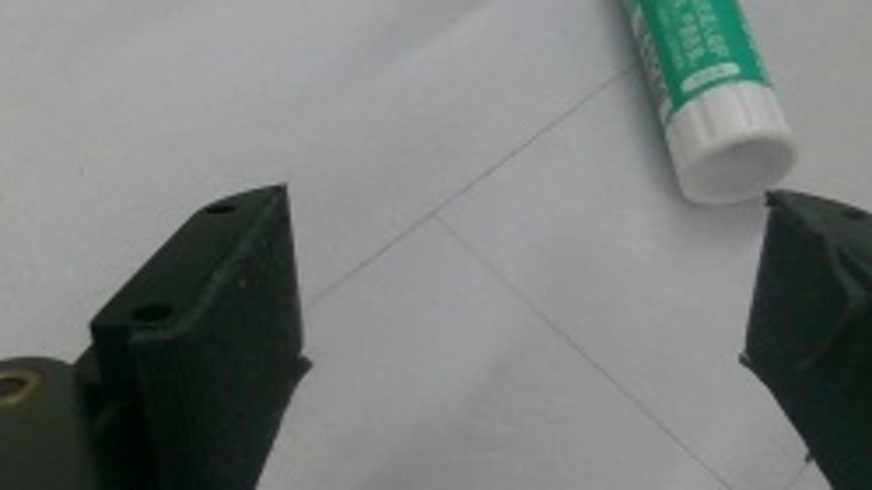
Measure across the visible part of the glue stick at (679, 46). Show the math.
Actual span ≈ 2.4 cm
Endpoints: (638, 59), (746, 26)
Span in the image = √((746 - 638)² + (59 - 26)²) = 113 px
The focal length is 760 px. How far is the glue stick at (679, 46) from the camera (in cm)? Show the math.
Distance = focal length × actual span / span in the image = 760 × 2.4 / 113 = 16.1 cm
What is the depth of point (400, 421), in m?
0.150
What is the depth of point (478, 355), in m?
0.156
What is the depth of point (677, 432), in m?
0.149
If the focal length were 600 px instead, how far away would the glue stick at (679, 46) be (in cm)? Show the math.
Distance = focal length × actual span / span in the image = 600 × 2.4 / 113 = 12.7 cm
